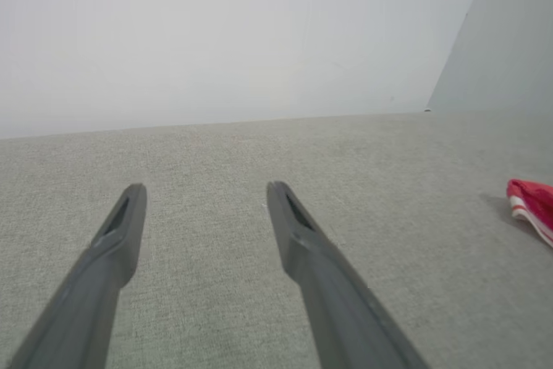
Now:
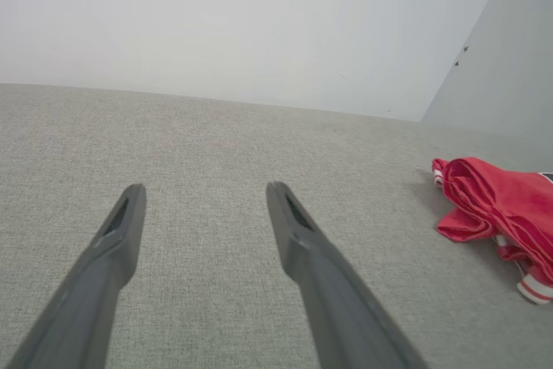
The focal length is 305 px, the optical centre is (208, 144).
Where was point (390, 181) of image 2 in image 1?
[458, 226]
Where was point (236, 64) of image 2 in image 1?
[214, 72]
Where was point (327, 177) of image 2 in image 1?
[376, 240]
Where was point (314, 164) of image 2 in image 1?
[351, 218]
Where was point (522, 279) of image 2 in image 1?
out of view
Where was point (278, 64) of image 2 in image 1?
[264, 64]
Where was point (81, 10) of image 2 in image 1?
[10, 37]
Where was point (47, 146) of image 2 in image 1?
out of view
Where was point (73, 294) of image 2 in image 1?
on the gripper
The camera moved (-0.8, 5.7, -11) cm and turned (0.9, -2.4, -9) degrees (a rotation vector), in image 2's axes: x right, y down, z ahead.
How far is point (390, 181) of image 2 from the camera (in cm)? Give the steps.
Match in image 1: (458, 226)
Lens distortion: too large to triangulate
Depth ≈ 33.2 cm
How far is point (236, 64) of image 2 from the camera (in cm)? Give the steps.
Match in image 1: (214, 72)
Lens distortion: small
With the camera's turn undone = (214, 72) rotated by (-0.9, 2.4, 9) degrees = (238, 80)
Parallax in y = 80 - 64 = 16 px
Pixels from centre = 80 - 144 = -64 px
Depth = (focal length * move down - pixels from centre * move ahead) / parallax = (305 * 5.7 - (-64) * (-11)) / 16 = (1738.5 - 704) / 16 = 1034.5 / 16 = 64.7 cm
